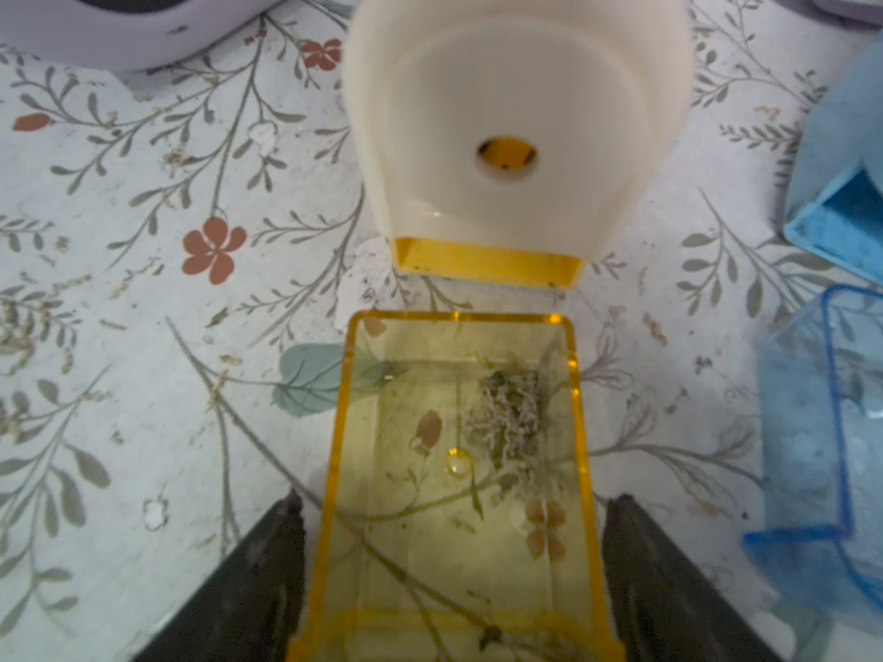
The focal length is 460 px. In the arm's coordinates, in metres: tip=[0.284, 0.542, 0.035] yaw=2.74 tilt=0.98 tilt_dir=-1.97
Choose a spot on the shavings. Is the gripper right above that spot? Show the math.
Shavings: at (505, 416)
Going straight down, the gripper lands at: (459, 532)
Offset right in the image ≈ 0.011 m
Offset up in the image ≈ 0.022 m
Image right, in the arm's axes = (cos(yaw), sin(yaw)) = (cos(2.74), sin(2.74)) = (-0.920, 0.391)
Image up, in the arm's axes = (-sin(yaw), cos(yaw)) = (-0.391, -0.920)
Move = offset right × image right + offset up × image up = 0.011 × (-0.920, 0.391) + 0.022 × (-0.391, -0.920) = (-0.019, -0.016) m
Goal = tip + move = (0.284, 0.542) + (-0.019, -0.016) = (0.265, 0.526) m
Length of the move = √((-0.019)² + (-0.016)²) = 0.025 m
Lined up (within 0.02 m)? 0.025 ≥ 0.02, so no
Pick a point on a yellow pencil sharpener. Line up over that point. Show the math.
Yellow pencil sharpener: at (516, 82)
Going straight down, the gripper lands at: (459, 532)
Offset right in the image ≈ 0.008 m
Offset up in the image ≈ 0.040 m
Image right, in the arm's axes = (cos(yaw), sin(yaw)) = (cos(2.74), sin(2.74)) = (-0.920, 0.391)
Image up, in the arm's axes = (-sin(yaw), cos(yaw)) = (-0.391, -0.920)
Move = offset right × image right + offset up × image up = 0.008 × (-0.920, 0.391) + 0.040 × (-0.391, -0.920) = (-0.023, -0.034) m
Goal = tip + move = (0.284, 0.542) + (-0.023, -0.034) = (0.261, 0.508) m
Length of the move = √((-0.023)² + (-0.034)²) = 0.041 m
Lined up to begin with (within 0.02 m)? 0.041 ≥ 0.02, so no
